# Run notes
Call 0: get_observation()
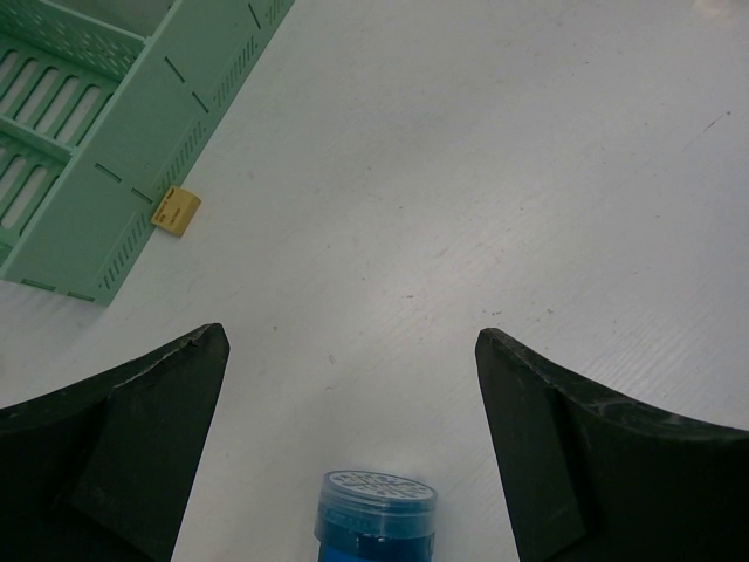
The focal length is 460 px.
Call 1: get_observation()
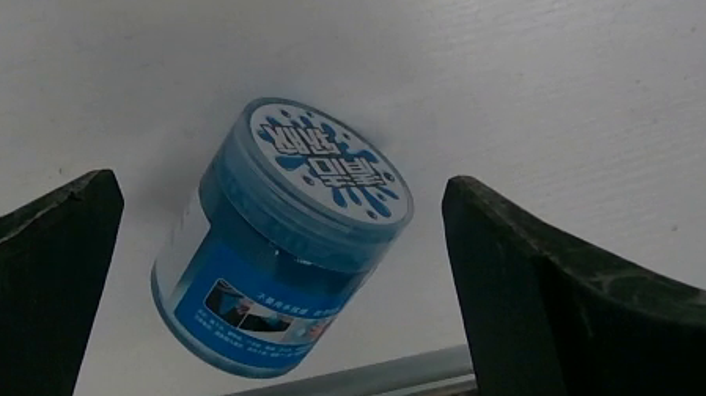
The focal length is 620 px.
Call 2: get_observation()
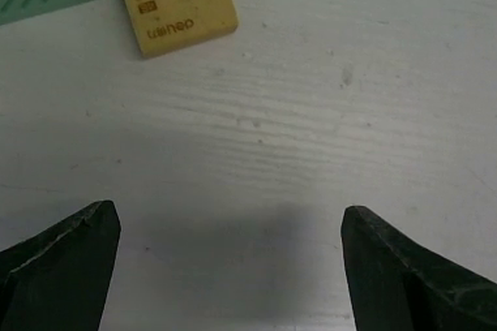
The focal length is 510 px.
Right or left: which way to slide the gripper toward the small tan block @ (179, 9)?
From what I can see, left.
